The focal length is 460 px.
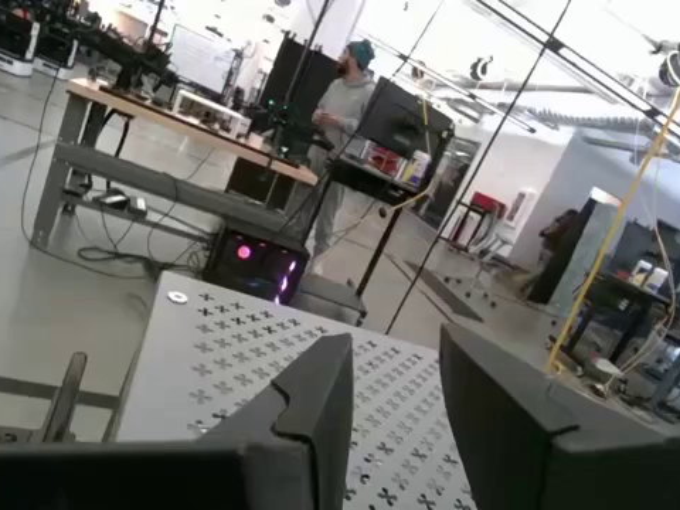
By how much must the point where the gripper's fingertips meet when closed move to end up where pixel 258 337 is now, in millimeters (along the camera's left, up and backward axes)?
(51, -19, -109)

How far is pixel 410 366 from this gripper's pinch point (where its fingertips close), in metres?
0.158

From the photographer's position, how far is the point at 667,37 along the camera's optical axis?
139.07 inches

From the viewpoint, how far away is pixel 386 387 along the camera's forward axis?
0.738 ft

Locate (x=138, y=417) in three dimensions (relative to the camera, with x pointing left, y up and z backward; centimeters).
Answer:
(6.4, -5.1, -14.5)

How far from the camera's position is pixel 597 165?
4.925 meters

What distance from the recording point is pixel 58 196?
2193 mm

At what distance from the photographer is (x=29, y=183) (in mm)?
2848

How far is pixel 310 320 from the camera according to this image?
0.848 ft

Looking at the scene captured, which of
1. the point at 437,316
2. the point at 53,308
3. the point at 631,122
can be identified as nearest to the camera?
the point at 53,308

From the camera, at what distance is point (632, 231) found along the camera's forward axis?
3.850 meters

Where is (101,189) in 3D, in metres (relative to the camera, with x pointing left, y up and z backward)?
(1.305, 0.359, -2.526)

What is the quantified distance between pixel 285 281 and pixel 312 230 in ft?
2.407

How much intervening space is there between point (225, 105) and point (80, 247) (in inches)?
41.50

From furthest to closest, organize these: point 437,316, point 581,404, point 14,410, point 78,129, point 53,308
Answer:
point 437,316, point 78,129, point 53,308, point 14,410, point 581,404

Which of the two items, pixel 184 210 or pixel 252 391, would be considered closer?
pixel 252 391

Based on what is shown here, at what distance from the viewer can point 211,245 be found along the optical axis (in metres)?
2.307

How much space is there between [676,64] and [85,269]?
14.627ft

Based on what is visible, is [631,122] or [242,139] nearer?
[242,139]

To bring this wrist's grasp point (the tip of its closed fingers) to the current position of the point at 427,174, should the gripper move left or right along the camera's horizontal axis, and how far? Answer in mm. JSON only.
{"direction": "right", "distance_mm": 508}

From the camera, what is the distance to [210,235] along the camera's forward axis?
7.890ft

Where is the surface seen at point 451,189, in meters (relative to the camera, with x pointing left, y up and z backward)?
(-1.284, 0.758, -5.279)

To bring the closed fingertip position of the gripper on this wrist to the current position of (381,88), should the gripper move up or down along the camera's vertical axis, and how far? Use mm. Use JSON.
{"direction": "up", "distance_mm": 941}

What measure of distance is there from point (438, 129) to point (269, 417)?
9.215ft

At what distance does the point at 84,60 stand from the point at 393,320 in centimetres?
242.0

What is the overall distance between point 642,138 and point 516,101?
1.308 metres
